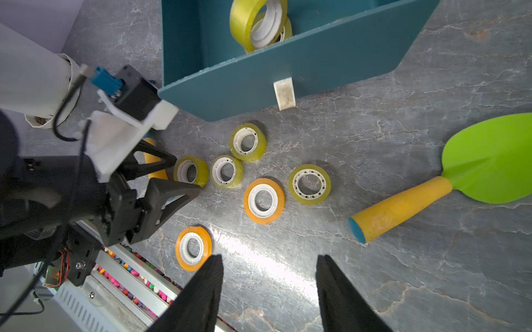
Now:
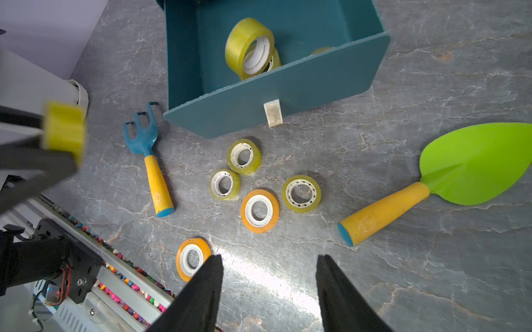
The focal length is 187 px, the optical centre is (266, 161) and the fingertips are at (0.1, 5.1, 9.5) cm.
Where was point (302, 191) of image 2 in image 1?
[310, 181]
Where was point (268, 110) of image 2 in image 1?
[279, 90]
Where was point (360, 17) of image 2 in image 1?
out of view
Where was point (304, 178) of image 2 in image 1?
[312, 168]
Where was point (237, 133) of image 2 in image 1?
[241, 117]
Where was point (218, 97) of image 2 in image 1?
[220, 73]
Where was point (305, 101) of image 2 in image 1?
[323, 81]
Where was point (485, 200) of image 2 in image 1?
[513, 199]
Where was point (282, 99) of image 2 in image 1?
[295, 78]
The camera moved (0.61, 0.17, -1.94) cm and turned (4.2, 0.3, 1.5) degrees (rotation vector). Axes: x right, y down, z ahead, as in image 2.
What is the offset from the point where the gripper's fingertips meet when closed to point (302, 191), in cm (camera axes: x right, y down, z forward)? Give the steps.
In image 1: (310, 181)
Lens distortion: small
With the camera's turn undone = (310, 181) rotated by (-4.2, -0.3, -1.5) degrees = (310, 194)
Shift in x = 310 - 302 = 8 px, too small to triangulate
Depth ~ 25.0 cm
Right of the camera ~ 4.8 cm
Down from the camera ~ 3.7 cm
Offset = (right, down, depth) - fingertips = (4.8, 3.7, 25.0) - (0.1, 5.1, 9.5) = (4.7, -1.4, 15.5) cm
Would closing now pinch that exact spot? no
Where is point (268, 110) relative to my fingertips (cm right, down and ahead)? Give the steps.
In image 1: (279, 90)
Lens distortion: small
With the camera's turn undone = (279, 90) rotated by (-4.2, -0.3, -1.5) degrees = (276, 105)
Shift in x = 276 - 268 = 8 px, too small to triangulate
Depth ~ 16.4 cm
Right of the camera ~ 0.2 cm
Down from the camera ~ -4.2 cm
Offset = (right, down, depth) - fingertips = (0.2, -4.2, 16.4) - (0.1, 5.1, 9.5) = (0.1, -9.3, 6.9) cm
Would closing now pinch that exact spot? no
